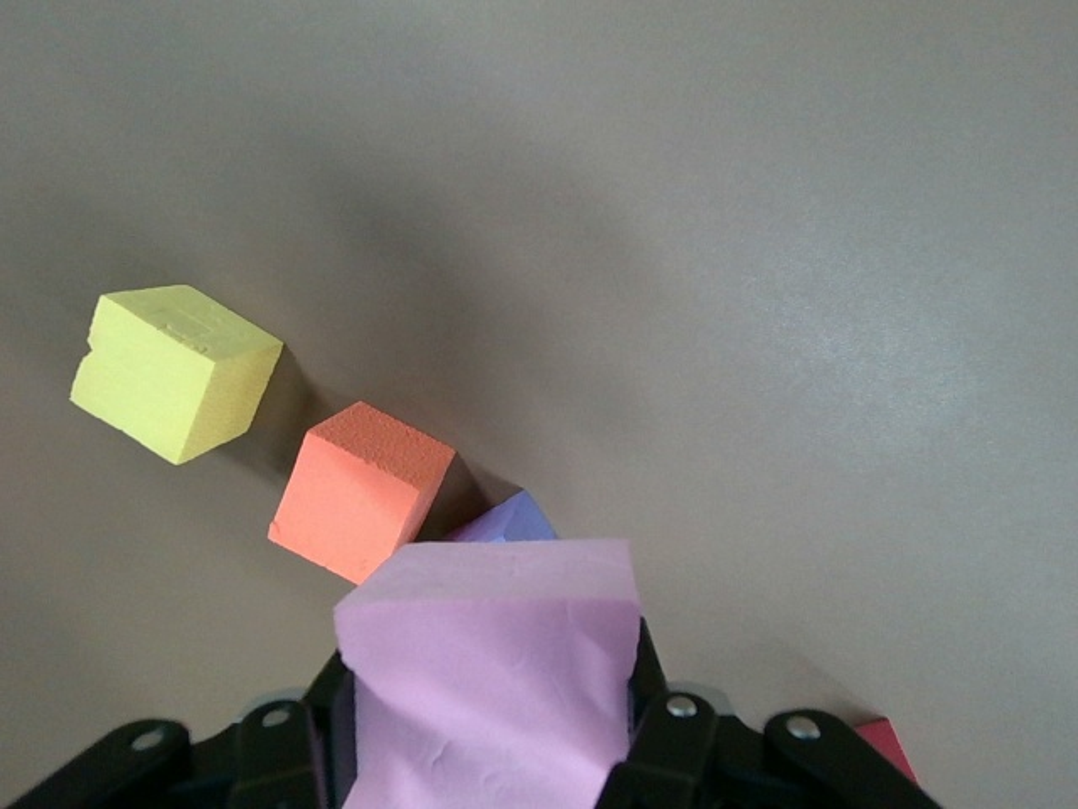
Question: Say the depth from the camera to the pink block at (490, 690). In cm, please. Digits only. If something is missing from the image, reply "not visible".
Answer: 13.0

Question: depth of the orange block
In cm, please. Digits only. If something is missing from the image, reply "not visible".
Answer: 29.9

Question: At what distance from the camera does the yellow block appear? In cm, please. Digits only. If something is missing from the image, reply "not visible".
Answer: 29.8

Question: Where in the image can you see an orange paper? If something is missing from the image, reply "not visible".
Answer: not visible

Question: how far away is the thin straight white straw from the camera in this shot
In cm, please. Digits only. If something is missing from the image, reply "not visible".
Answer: not visible

